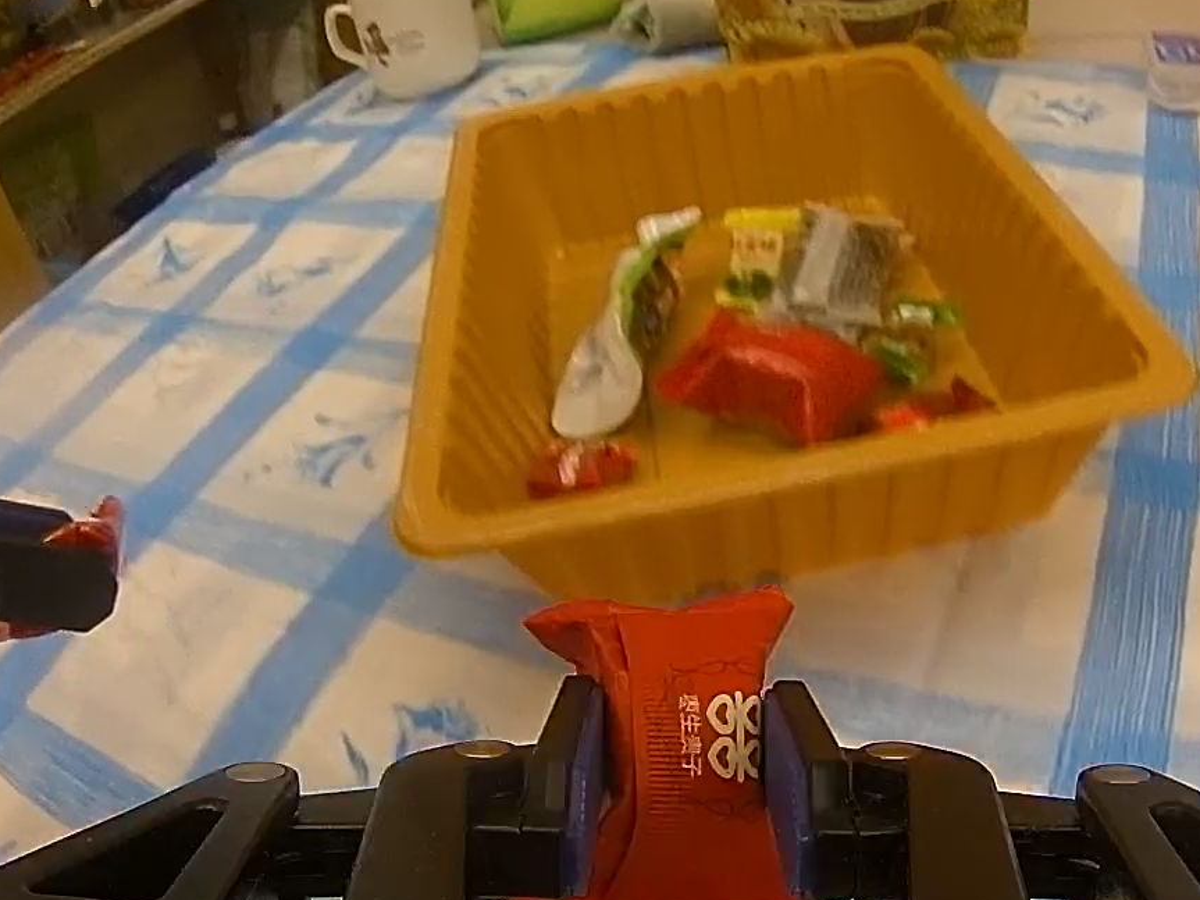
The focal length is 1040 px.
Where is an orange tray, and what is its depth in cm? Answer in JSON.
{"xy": [549, 187], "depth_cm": 46.1}
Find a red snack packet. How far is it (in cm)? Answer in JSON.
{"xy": [682, 853], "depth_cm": 13.1}
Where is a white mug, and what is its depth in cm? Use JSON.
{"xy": [410, 17], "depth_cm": 64.0}
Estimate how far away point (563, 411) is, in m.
0.373
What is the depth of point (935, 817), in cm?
8.2
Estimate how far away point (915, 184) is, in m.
0.433
